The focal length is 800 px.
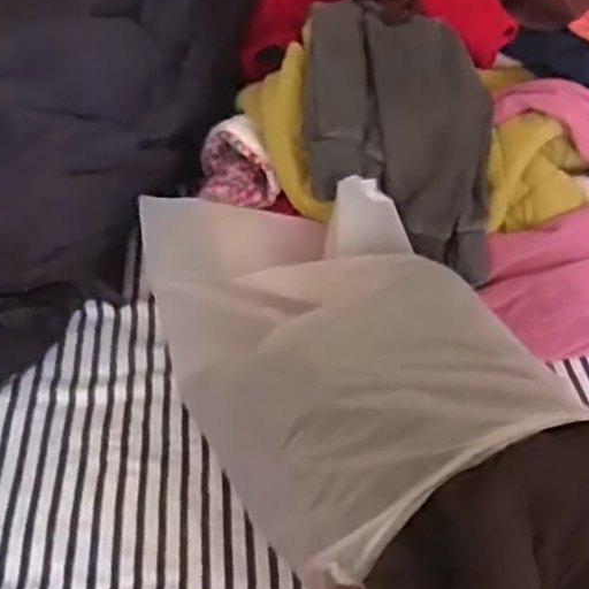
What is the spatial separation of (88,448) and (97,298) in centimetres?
17.6

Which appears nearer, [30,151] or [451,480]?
[451,480]

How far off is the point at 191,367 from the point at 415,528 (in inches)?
13.65

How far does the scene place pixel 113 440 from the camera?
31.95 inches

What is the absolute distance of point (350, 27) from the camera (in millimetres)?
886

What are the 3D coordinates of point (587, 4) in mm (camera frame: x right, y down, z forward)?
(348, -343, 943)

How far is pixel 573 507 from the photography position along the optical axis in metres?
0.460

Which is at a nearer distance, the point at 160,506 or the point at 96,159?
the point at 160,506

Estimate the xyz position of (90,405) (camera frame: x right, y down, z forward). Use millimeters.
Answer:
(-208, 116, 844)

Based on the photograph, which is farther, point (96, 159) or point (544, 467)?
point (96, 159)

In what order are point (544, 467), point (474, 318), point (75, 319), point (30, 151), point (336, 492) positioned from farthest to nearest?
point (75, 319)
point (30, 151)
point (474, 318)
point (336, 492)
point (544, 467)

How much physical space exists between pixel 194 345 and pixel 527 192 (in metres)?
0.377

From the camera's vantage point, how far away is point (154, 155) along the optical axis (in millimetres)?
877

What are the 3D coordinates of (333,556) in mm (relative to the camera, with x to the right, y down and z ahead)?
(25, 170, 512)

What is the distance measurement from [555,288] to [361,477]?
1.271ft

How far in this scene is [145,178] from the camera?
0.885m

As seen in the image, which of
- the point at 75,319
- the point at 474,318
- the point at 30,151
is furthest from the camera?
the point at 75,319

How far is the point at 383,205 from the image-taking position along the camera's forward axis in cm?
82.9

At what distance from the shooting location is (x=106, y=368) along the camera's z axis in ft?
2.892

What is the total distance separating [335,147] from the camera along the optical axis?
0.832m

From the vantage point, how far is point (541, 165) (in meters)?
0.834

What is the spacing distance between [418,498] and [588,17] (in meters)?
0.681

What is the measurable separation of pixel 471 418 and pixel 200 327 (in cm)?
32.2
